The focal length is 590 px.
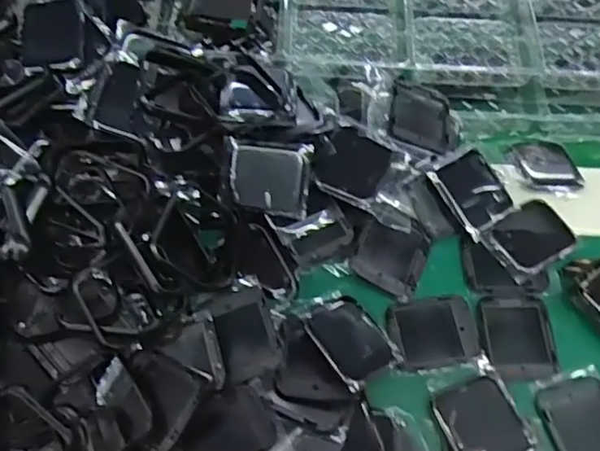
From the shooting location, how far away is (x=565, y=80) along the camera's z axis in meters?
0.328

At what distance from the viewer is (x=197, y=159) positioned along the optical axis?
28.1 centimetres

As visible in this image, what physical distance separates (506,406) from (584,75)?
19.3 cm

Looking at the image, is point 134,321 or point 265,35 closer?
point 134,321

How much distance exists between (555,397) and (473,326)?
46 mm

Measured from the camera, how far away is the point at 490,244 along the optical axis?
287 millimetres

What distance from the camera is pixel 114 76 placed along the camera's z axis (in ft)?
0.945

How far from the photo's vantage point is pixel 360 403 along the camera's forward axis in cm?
24.8

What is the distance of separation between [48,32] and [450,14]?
0.736 feet

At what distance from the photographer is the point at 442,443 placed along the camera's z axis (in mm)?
248

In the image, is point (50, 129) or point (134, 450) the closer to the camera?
point (134, 450)

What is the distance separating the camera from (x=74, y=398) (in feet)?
0.787

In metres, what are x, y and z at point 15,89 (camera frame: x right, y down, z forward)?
(-0.136, -0.065, 0.280)

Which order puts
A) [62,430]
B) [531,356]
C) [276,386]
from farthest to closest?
[531,356] → [276,386] → [62,430]

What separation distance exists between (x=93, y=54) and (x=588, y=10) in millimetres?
288

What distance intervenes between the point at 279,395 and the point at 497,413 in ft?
0.308

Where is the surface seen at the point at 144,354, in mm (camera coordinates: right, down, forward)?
(-66, 55, 248)

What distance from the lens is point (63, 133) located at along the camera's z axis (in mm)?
291

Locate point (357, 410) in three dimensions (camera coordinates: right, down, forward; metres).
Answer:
(0.024, 0.077, 0.244)

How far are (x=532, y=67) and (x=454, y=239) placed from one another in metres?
0.116

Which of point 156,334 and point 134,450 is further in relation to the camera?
point 156,334

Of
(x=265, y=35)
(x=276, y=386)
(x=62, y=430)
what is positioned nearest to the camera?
(x=62, y=430)

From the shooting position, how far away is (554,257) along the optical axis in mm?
287
